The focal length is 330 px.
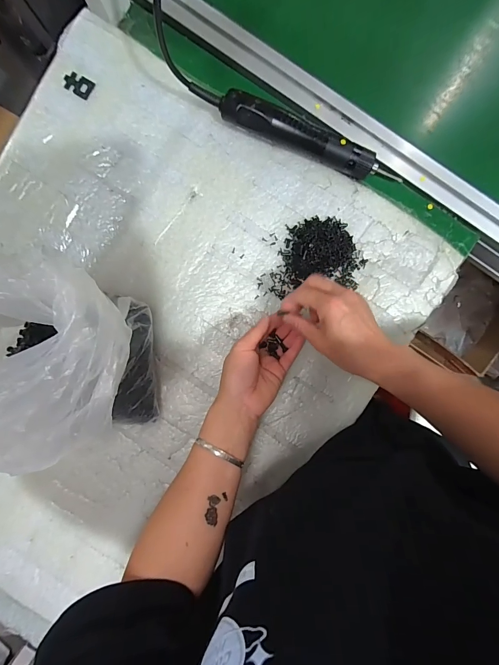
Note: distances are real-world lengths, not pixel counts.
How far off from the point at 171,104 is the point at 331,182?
0.767 feet

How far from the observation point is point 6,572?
1.449 ft

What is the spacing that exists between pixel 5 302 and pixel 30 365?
0.168 ft

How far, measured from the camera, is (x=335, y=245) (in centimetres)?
41.5

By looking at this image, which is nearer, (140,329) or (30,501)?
(140,329)

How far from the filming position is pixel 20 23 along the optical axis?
112.5cm

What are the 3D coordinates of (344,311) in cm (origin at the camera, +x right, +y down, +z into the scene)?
(9.4, -2.1, 32.1)

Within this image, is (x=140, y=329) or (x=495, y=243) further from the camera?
(x=495, y=243)

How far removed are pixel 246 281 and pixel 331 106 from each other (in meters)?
0.26

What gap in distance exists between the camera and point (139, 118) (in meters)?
0.43

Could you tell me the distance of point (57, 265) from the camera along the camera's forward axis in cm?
23.5

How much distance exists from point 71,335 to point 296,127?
34.9 centimetres

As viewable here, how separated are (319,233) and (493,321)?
0.84 meters

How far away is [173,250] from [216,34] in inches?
11.16

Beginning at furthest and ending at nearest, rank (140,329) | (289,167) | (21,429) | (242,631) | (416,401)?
1. (289,167)
2. (140,329)
3. (416,401)
4. (21,429)
5. (242,631)

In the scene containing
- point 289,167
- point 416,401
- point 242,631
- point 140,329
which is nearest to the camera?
point 242,631

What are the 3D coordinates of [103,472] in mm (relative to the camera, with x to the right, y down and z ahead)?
(-195, 188, 438)

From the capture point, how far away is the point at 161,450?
1.428 ft

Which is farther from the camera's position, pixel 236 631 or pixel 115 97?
pixel 115 97

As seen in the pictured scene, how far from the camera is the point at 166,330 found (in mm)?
435

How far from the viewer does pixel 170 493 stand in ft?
1.07

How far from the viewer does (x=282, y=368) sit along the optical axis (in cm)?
39.5

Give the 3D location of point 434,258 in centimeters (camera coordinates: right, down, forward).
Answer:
(23.9, -9.6, 42.2)
